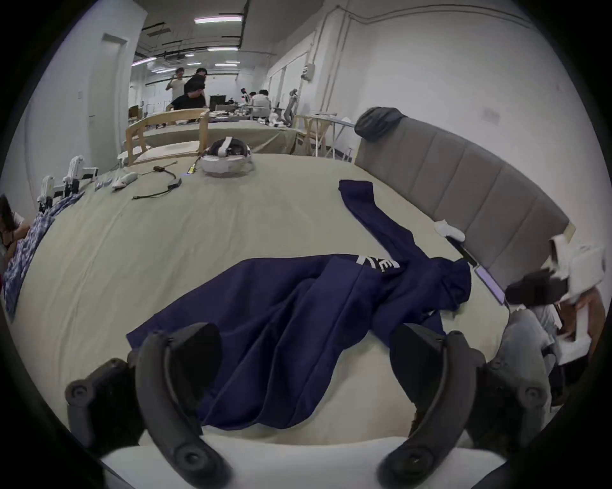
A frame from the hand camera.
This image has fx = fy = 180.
camera range to pixel (380, 349) = 223 mm
camera range to pixel (342, 174) = 796 mm
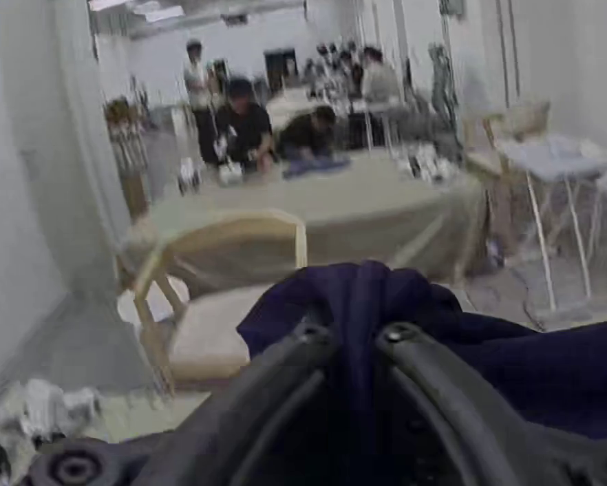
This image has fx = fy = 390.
camera range to pixel (65, 283) = 2665 mm
camera range to pixel (54, 97) = 2622 mm
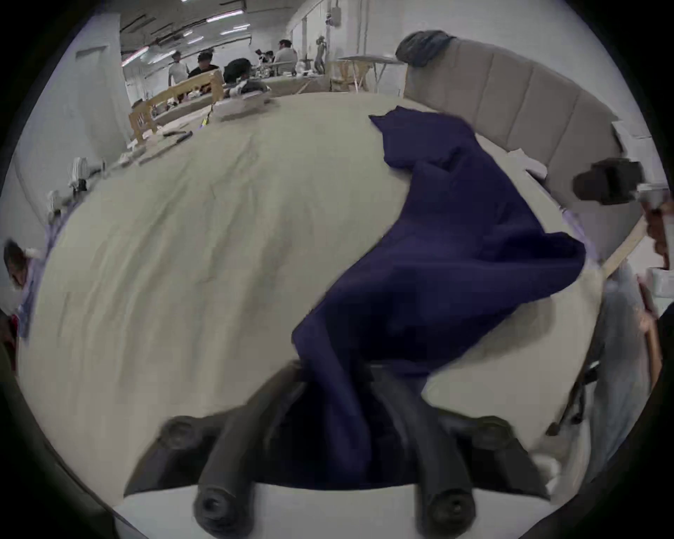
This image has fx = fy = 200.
camera range to pixel (286, 99) = 534 mm
camera range to pixel (295, 151) = 249 mm
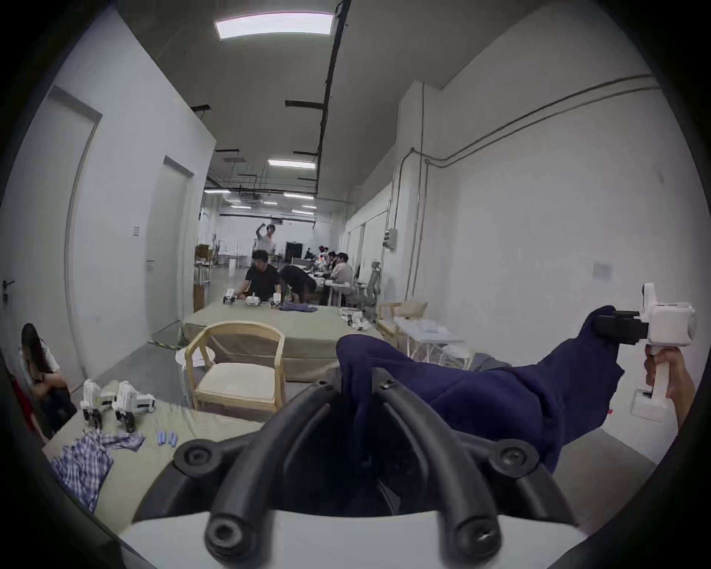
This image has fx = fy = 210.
camera range to pixel (457, 124) = 2768 mm
camera range to pixel (386, 221) = 4430 mm
